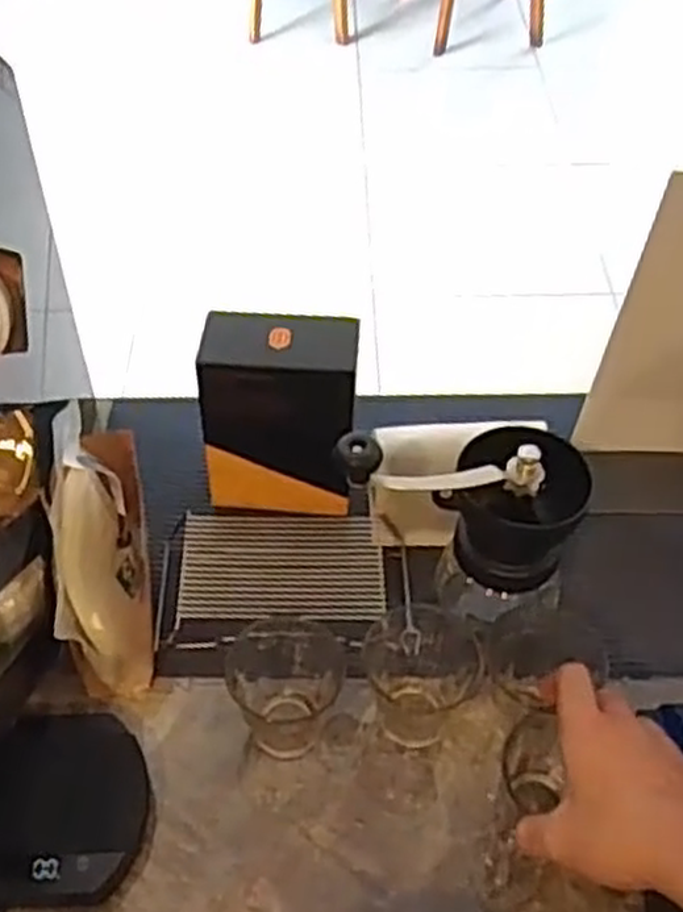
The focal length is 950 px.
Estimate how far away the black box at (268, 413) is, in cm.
74.8
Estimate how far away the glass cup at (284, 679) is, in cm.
66.2
